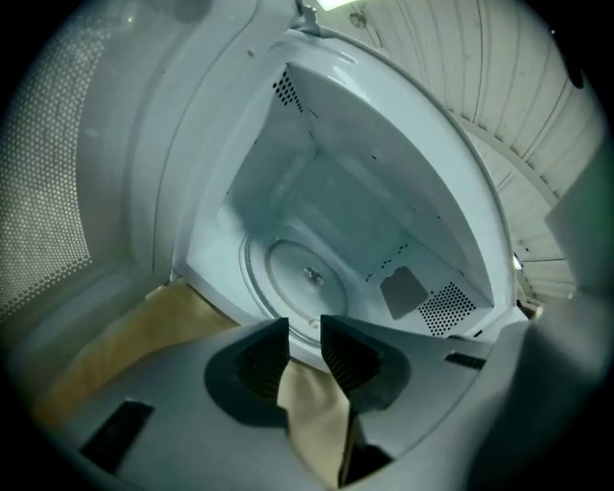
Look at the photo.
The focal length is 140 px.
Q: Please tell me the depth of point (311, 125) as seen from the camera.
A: 14.2 centimeters.
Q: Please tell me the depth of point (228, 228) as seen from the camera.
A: 17.6 centimeters.
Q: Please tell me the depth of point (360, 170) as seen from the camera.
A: 24.5 centimeters.
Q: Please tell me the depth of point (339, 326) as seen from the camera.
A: 8.2 centimeters.
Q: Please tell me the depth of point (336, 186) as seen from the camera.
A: 31.5 centimeters.
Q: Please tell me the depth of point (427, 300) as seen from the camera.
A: 17.4 centimeters.
